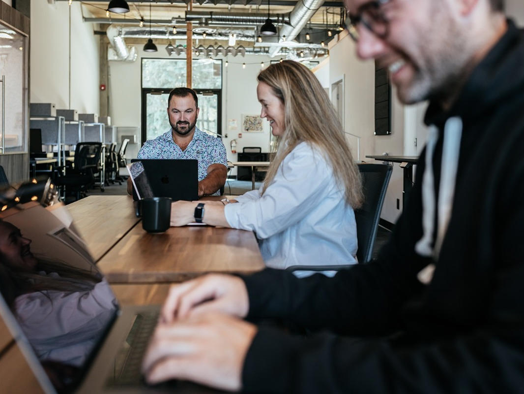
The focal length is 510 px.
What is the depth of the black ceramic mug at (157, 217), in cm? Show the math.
Endpoints: (156, 197), (156, 233)
Actual size ≈ 11.5 cm
Size in the image = 233 - 197 = 36 px
Depth = focal length · actual size / size in the image = 510 · 11.5 / 36 = 162.9 cm
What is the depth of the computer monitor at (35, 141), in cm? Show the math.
Endpoints: (35, 128), (35, 154)
Actual size ≈ 42.6 cm
Size in the image = 154 - 128 = 26 px
Depth = focal length · actual size / size in the image = 510 · 42.6 / 26 = 835.6 cm
